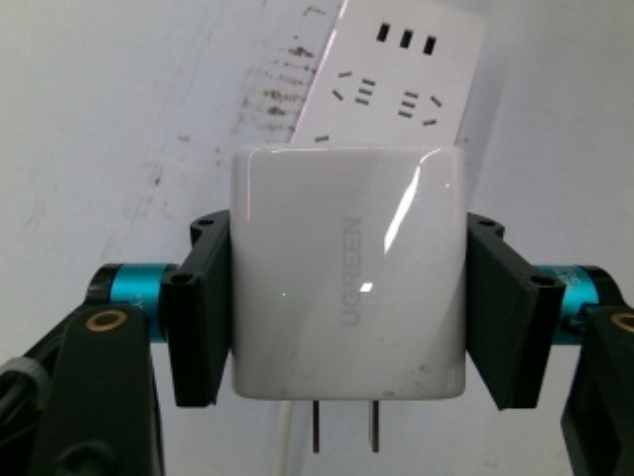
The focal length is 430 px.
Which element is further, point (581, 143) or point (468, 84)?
point (581, 143)

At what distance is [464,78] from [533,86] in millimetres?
63

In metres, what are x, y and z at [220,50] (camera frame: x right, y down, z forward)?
(-0.064, -0.123, 0.281)

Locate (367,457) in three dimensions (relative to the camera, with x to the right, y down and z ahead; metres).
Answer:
(0.027, 0.117, 0.229)

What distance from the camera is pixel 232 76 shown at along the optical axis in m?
0.277

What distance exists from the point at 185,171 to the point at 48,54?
13.0 centimetres

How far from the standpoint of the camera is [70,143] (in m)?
0.267

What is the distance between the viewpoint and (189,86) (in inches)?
10.84

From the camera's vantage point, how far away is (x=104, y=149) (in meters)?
0.266

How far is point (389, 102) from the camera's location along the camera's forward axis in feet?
0.794

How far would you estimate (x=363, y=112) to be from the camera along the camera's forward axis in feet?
0.790

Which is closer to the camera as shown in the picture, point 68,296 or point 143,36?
point 68,296

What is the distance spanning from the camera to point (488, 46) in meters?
0.283

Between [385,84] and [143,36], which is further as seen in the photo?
[143,36]

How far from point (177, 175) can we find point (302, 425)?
16.3 cm

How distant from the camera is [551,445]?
0.231m

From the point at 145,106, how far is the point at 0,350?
6.64 inches

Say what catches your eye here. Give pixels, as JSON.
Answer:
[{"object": "white UGREEN charger plug", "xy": [345, 272]}]
